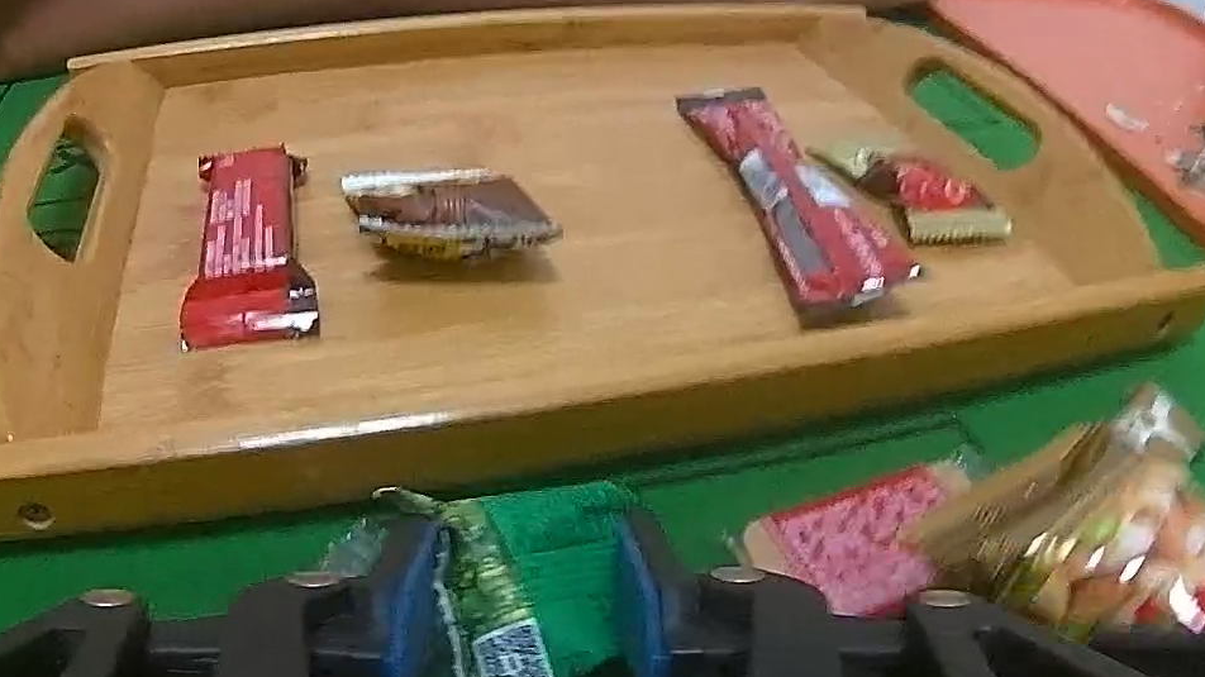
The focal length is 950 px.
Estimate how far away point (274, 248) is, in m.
0.253
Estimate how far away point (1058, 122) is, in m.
0.311
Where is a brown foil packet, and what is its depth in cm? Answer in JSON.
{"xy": [448, 214], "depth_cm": 26.0}
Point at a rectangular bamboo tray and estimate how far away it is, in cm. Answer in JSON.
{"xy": [581, 442], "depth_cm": 21.3}
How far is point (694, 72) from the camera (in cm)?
40.5
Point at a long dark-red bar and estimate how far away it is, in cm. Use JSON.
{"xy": [803, 214], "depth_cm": 27.9}
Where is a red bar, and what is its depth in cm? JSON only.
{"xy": [246, 252], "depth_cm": 25.2}
